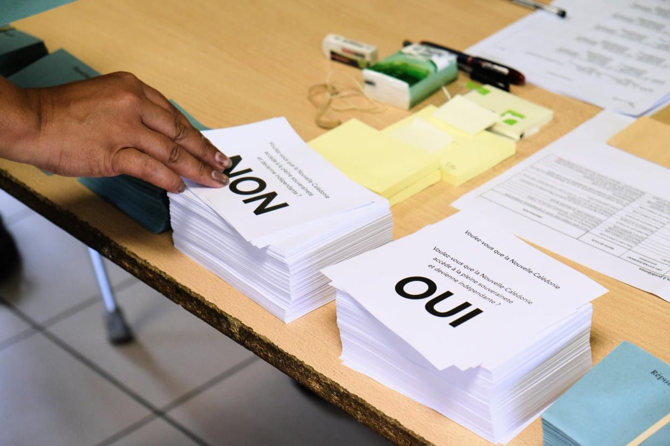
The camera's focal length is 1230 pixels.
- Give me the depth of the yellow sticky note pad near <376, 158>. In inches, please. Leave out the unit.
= 36.5
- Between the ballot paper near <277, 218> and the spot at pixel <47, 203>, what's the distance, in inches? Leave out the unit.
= 8.5
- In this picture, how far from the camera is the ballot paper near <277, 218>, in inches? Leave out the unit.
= 32.3
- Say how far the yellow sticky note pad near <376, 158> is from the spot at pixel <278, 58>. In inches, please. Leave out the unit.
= 8.5
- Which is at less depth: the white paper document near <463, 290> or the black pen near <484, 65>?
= white paper document
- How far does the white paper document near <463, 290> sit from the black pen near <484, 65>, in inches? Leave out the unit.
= 13.3
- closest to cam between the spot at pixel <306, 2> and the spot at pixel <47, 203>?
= spot at pixel <47, 203>
